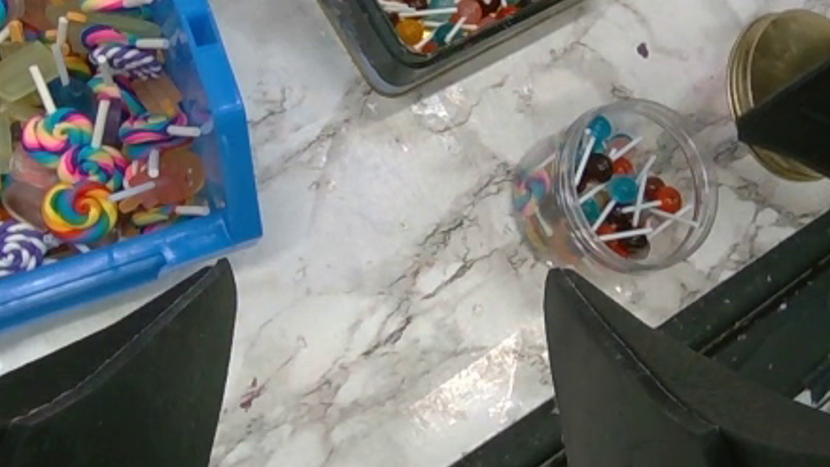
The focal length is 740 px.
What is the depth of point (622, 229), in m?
0.363
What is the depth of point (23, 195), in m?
0.286
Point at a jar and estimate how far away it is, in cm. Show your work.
Location: (636, 214)
Edge pixels: (532, 247), (696, 149)
Apparent size = sqrt((696 - 532)^2 + (247 - 149)^2) = 191 px
Actual size: about 9.4 cm
Depth = focal length * actual size / apparent size = 740 * 9.4 / 191 = 36.4 cm
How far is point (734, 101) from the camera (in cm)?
34.2
